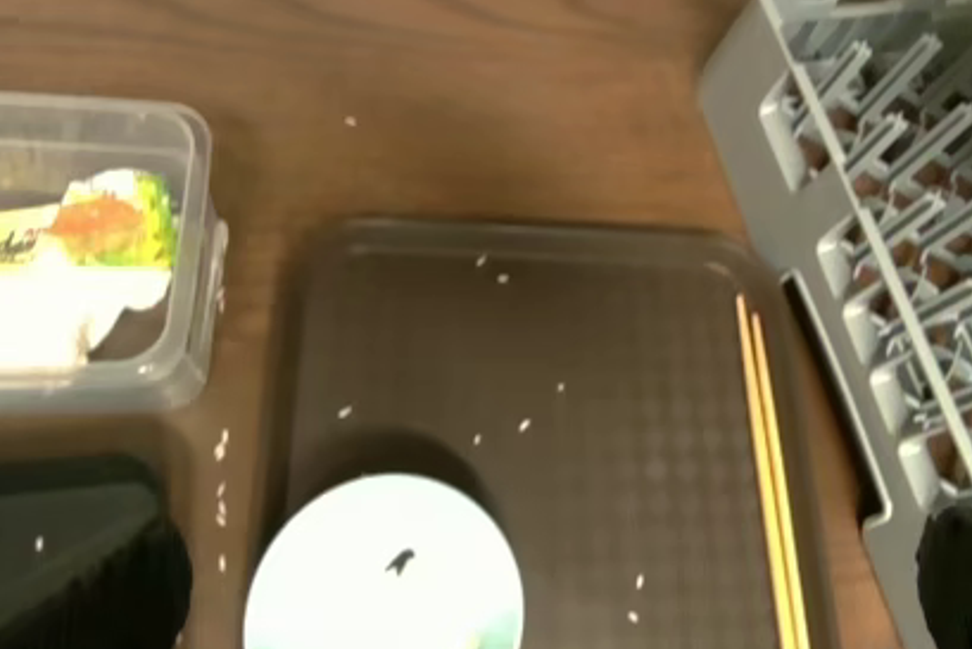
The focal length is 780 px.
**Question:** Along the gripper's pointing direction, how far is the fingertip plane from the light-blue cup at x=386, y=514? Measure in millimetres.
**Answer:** The light-blue cup at x=386, y=514 is 216 mm ahead.

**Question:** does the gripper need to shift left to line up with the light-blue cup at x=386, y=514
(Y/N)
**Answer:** Y

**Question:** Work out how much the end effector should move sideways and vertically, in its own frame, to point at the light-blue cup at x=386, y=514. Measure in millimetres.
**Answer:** Go 83 mm left and 198 mm down.

